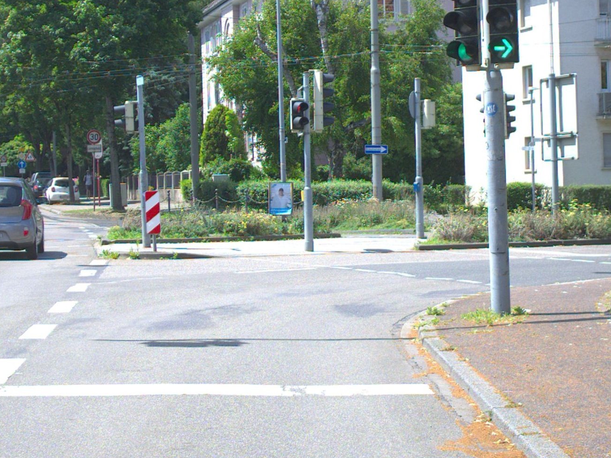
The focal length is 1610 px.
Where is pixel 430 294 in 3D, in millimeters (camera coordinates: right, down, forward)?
(1482, 772, 19167)

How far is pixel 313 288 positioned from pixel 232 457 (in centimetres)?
1197

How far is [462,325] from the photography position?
14.6 metres

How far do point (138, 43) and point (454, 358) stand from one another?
53952 mm

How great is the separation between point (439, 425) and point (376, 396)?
1274 millimetres

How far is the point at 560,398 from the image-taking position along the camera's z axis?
1000 cm

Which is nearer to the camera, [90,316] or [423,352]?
[423,352]

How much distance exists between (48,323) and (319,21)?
162ft

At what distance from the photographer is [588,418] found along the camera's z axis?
9233 millimetres

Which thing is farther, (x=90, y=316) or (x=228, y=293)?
(x=228, y=293)

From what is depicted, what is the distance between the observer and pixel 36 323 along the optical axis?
15.8 metres

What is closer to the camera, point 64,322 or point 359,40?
point 64,322

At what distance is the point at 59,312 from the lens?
17175 mm

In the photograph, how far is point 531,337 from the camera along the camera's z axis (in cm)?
1335

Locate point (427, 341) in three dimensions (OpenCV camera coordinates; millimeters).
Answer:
(1058, 970, 13967)

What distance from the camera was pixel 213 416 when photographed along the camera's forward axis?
32.3 ft

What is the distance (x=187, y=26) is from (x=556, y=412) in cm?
5686

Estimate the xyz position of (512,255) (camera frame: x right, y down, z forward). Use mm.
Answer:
(3525, 452, 27459)

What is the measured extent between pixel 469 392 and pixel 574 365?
936mm

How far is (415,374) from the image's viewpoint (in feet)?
39.0

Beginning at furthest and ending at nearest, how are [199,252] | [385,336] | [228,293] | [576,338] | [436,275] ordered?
1. [199,252]
2. [436,275]
3. [228,293]
4. [385,336]
5. [576,338]

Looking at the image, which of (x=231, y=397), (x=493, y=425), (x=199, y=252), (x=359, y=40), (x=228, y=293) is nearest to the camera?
(x=493, y=425)

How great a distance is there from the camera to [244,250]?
29.1m
